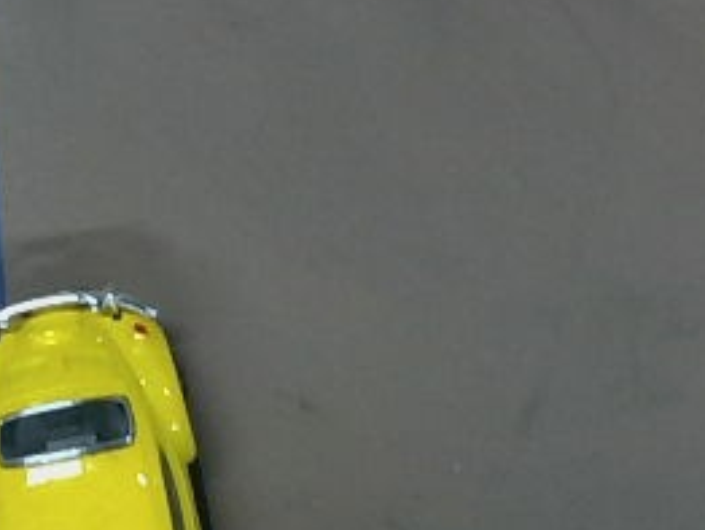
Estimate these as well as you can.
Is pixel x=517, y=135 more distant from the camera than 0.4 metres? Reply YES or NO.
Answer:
NO.
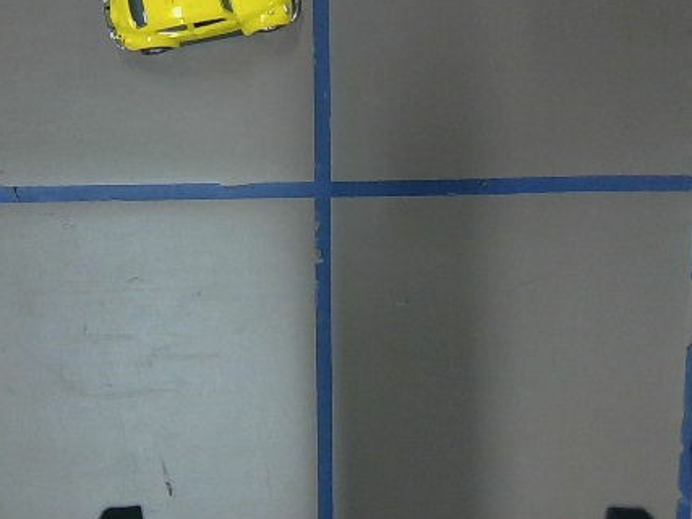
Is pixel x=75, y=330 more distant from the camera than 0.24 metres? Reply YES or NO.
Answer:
YES.
